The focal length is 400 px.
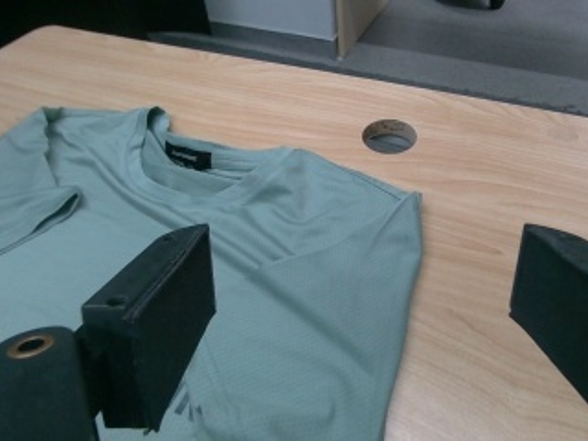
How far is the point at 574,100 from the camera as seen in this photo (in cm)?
122.7

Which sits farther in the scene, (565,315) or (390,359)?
(390,359)

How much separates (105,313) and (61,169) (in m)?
0.374

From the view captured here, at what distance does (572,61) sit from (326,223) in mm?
1554

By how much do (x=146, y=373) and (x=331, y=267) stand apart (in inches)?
8.59

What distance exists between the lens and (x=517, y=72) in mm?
1357

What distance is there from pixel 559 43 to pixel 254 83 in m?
1.548

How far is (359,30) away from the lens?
160.7cm

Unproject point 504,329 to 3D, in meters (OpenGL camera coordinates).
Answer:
(0.130, -0.068, -0.236)

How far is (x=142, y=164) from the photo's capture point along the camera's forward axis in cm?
37.4

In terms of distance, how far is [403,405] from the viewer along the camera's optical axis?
0.717ft

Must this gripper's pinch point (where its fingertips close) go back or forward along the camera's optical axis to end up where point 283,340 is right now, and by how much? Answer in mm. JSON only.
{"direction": "forward", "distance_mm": 140}

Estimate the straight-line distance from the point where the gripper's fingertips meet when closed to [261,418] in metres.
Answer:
0.159

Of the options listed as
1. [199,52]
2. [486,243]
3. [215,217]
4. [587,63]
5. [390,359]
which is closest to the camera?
[390,359]

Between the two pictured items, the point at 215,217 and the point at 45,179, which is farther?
the point at 45,179

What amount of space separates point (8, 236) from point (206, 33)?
5.445 ft

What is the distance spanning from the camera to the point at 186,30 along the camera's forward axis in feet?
5.691

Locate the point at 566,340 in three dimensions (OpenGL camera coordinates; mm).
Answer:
(55, -24, -75)

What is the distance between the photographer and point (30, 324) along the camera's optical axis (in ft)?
0.931

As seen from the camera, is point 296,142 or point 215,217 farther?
point 296,142

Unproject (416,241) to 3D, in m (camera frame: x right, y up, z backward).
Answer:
(0.088, -0.015, -0.280)

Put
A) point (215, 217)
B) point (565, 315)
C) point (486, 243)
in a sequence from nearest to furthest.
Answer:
point (565, 315) → point (486, 243) → point (215, 217)

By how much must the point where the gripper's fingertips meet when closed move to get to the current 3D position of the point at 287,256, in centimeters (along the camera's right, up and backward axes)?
(-2.3, -1.9, -17.9)

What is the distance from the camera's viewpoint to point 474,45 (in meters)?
1.495

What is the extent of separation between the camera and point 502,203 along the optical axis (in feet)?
0.973

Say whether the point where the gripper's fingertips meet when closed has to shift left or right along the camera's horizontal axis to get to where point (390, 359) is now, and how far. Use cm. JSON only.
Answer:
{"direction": "right", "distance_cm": 3.9}

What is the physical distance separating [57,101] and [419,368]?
46.6cm
